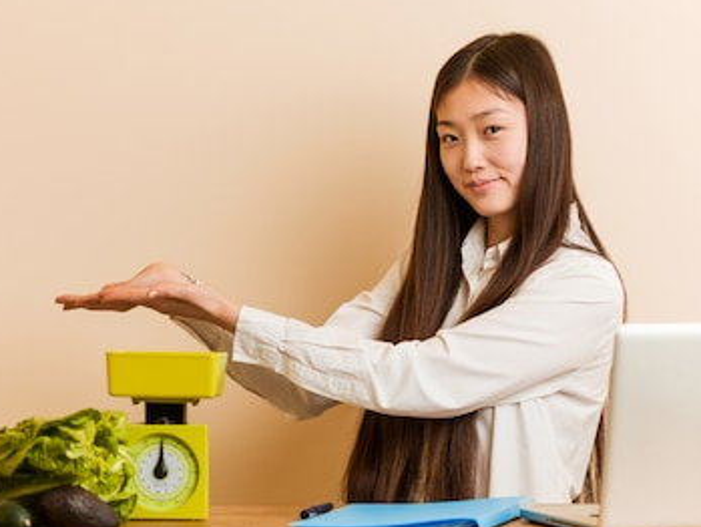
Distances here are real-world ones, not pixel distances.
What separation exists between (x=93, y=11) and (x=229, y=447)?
0.95 meters

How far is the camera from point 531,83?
287cm

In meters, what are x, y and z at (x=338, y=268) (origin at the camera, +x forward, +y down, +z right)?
(3.30, 0.01, -0.03)

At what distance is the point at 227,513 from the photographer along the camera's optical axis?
2406mm

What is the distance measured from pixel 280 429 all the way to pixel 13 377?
57cm

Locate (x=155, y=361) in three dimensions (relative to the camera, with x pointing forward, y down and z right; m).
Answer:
(2.39, 0.15, -0.30)

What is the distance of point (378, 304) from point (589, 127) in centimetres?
62

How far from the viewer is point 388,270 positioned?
10.5 feet

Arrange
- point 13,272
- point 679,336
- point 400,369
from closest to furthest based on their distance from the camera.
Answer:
point 679,336
point 400,369
point 13,272

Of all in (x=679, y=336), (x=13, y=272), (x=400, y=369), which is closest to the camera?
(x=679, y=336)

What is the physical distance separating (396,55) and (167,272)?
81 cm

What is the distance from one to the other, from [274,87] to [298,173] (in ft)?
0.62

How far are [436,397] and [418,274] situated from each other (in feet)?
1.31

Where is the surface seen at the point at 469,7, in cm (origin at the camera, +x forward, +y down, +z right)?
(327, -54, 25)

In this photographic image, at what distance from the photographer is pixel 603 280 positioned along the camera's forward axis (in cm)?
274

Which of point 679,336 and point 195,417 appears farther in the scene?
point 195,417

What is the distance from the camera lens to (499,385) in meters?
2.64

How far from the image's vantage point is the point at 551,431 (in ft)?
9.07

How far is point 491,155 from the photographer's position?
2840 millimetres

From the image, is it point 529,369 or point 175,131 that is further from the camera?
point 175,131

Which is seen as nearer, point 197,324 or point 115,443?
point 115,443

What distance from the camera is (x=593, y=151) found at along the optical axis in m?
3.29

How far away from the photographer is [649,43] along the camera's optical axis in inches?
130
